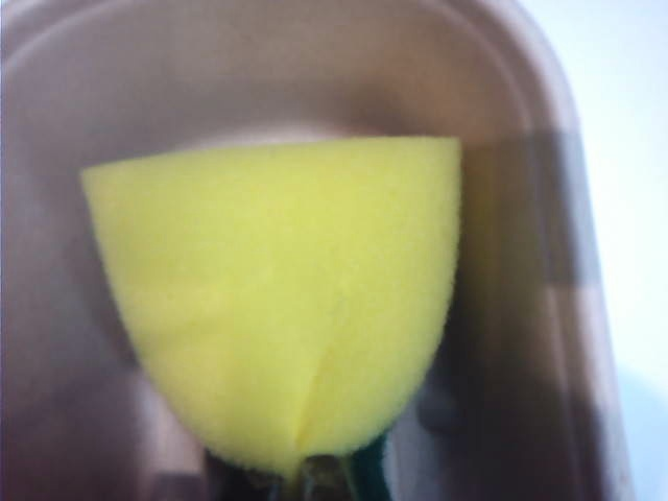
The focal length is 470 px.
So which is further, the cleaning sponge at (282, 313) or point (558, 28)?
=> Point (558, 28)
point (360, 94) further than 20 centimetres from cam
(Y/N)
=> N
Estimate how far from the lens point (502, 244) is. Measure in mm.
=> Approximately 89 millimetres
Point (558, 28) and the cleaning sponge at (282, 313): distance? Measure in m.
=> Approximately 0.107 metres
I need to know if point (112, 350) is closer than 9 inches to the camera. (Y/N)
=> Y
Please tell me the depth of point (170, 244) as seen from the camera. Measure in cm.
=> Approximately 8.2 centimetres
